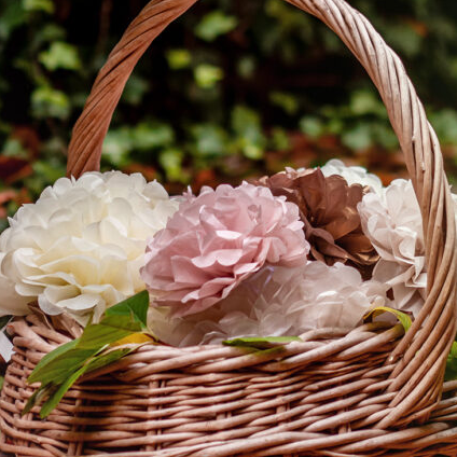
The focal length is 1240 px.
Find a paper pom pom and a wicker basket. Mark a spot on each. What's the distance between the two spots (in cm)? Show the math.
Paper pom pom: pixel (220, 245), depth ≈ 88.7 cm
Wicker basket: pixel (286, 401), depth ≈ 84.4 cm
Gap across the image ≈ 11.5 cm
Depth gap = 88.7 − 84.4 = 4.3 cm
Distance = √(gap across the image² + depth gap²) = √(11.5² + 4.3²) = 12.3 cm
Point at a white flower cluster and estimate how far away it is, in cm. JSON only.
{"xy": [74, 247], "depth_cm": 93.1}
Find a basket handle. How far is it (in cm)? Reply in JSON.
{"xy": [403, 120], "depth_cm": 85.8}
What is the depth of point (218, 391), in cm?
85.1
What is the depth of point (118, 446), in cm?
86.9
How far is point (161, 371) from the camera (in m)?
0.859
